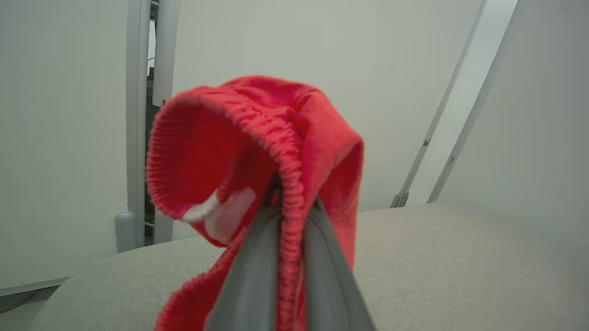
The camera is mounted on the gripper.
Using depth, how far is point [447, 78] from point [438, 253] in cm? Roughly is fine. Tell me briefly.
=> 84 centimeters or so.
Which is closest to the camera between the seat at [437, 257] and point [443, 169]? Tell me briefly.
=> Going with the seat at [437, 257].
What's the z-distance of point [429, 120] from the camera in cm? Roughly is fine. Tell me briefly.
=> 99 centimeters, roughly.
Camera distance of point [447, 78] in cm? Roughly is fine. Tell me briefly.
=> That's 93 centimeters.
Need the closer of point [280, 16] and point [132, 111] to the camera. Tell me briefly.
=> point [132, 111]
In this picture, how far from the camera is point [438, 253] in cm? Roughly is fine. Tell me briefly.
=> 40 centimeters, roughly.
From the seat at [437, 257], how far is point [132, 111] in cm? Roughly is fine. Tell me briefly.
=> Roughly 62 centimeters.
How far is point [132, 111] from me, looking through this camera in cm? Roughly is fine. Tell me briefly.
=> That's 42 centimeters.
